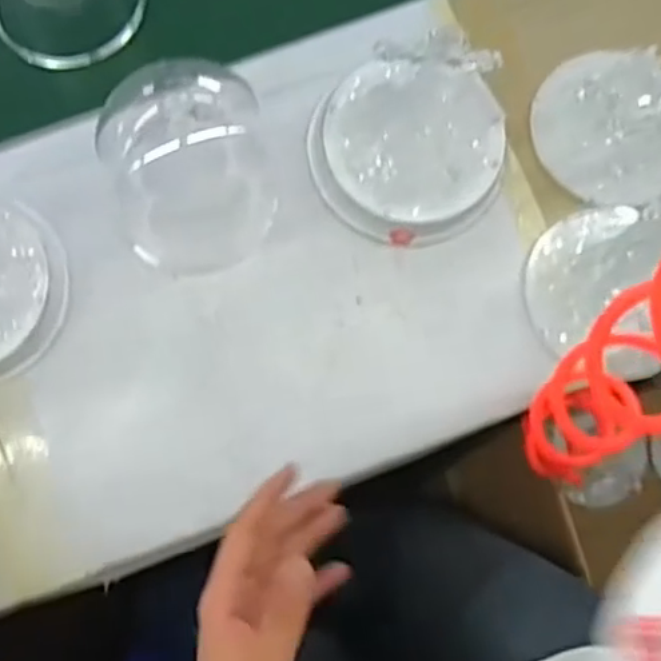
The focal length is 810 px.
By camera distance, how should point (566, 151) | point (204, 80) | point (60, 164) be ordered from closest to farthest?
1. point (204, 80)
2. point (60, 164)
3. point (566, 151)

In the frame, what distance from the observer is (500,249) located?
637mm

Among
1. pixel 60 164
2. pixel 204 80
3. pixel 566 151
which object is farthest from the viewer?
pixel 566 151

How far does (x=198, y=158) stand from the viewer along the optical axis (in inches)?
24.35

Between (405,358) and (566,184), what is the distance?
18.9 cm

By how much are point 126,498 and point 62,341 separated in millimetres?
128

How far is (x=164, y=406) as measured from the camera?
61.9 cm

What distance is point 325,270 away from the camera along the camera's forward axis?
0.640 m

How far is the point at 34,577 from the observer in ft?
1.911

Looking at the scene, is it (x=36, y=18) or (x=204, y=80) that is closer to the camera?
(x=204, y=80)

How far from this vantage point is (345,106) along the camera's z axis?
607mm

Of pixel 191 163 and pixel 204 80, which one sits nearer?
pixel 204 80

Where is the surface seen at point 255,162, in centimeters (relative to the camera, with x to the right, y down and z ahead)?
(-5.9, -13.2, 62.6)

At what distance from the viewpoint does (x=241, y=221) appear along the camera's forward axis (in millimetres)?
628

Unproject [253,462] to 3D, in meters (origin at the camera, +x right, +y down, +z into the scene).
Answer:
(-0.062, 0.102, 0.635)

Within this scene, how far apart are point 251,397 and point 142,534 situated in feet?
0.433

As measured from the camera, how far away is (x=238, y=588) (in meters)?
0.405

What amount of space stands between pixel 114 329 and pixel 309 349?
6.03 inches

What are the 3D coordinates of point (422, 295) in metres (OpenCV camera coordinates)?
(0.070, -0.028, 0.647)

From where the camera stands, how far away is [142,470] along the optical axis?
611mm

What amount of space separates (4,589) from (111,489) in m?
0.103

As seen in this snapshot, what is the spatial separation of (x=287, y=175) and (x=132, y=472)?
0.846 ft
